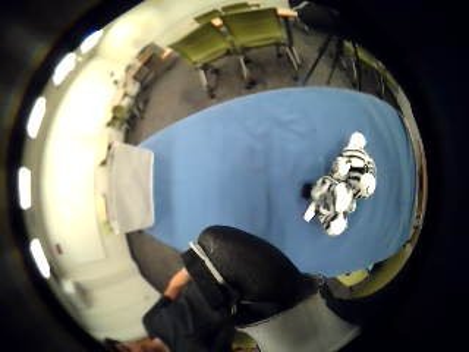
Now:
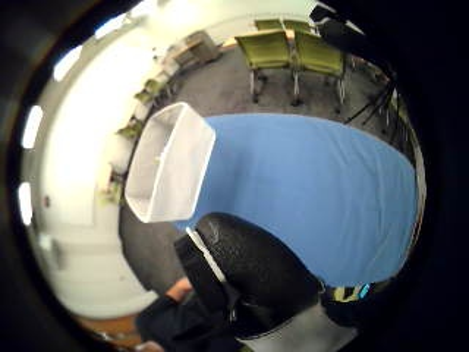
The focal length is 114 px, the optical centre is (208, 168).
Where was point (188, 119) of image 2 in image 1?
[121, 151]
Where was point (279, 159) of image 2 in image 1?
[195, 159]
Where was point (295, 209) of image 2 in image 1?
[215, 201]
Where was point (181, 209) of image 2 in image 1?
[140, 218]
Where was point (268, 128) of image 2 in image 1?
[186, 133]
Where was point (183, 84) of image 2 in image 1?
[149, 98]
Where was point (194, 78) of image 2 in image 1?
[156, 91]
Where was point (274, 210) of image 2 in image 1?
[200, 205]
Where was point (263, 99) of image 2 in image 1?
[220, 91]
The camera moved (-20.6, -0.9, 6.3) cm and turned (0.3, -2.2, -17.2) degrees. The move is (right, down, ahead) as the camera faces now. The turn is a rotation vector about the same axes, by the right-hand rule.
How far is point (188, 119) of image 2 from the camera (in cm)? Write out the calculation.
In image 1: (121, 151)
Lens distortion: too large to triangulate
Depth by eye ≈ 28.3 cm
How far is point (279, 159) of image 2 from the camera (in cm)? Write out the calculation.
In image 1: (195, 159)
Lens distortion: too large to triangulate
Depth by eye ≈ 27.4 cm
